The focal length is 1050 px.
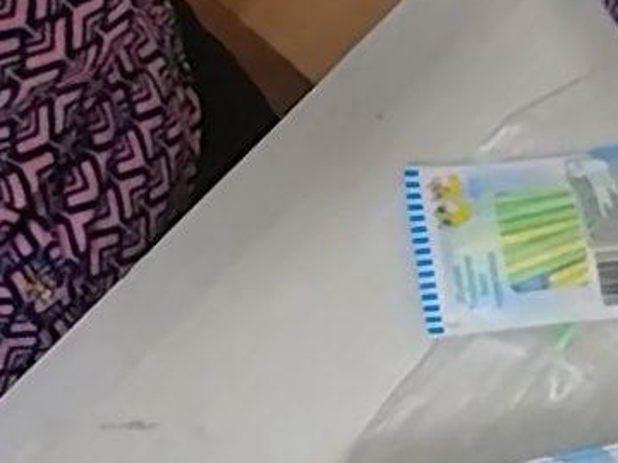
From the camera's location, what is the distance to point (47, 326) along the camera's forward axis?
16.16 inches

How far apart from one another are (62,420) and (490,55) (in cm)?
20.8

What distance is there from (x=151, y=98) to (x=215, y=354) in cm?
12.8

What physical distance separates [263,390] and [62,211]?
0.107 meters

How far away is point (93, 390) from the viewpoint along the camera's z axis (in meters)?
0.364

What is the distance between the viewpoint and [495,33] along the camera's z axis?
0.403 meters

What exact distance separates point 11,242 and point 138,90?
0.294 feet

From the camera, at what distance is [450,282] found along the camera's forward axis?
0.372 meters

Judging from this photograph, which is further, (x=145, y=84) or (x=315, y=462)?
(x=145, y=84)

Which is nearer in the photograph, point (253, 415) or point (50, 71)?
point (50, 71)

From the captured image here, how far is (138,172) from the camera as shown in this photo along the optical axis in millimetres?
436

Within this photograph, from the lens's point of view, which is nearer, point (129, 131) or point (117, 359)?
point (117, 359)

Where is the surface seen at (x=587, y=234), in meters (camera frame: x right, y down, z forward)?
(0.100, 0.001, 0.378)

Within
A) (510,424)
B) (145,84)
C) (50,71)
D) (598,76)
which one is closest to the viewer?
(50,71)

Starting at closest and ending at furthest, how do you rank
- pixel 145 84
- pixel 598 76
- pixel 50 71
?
pixel 50 71
pixel 598 76
pixel 145 84

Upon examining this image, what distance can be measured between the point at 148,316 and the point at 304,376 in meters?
0.060

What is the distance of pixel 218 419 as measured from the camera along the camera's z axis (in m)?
0.365

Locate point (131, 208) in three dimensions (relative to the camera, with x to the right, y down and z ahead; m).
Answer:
(-0.074, -0.010, 0.434)

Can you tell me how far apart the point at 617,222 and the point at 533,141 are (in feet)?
0.144

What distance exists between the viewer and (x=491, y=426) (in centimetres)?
36.0

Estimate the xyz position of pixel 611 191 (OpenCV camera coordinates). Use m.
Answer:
(0.111, -0.015, 0.387)

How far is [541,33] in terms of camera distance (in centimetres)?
40.2

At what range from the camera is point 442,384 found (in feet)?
1.192
